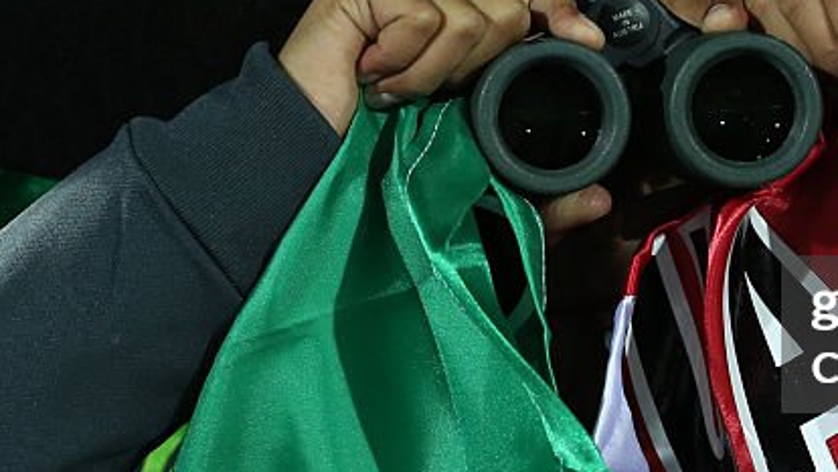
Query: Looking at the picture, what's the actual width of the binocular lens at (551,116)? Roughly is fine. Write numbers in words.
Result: five centimetres
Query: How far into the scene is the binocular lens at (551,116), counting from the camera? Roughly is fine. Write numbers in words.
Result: one hundred nineteen centimetres
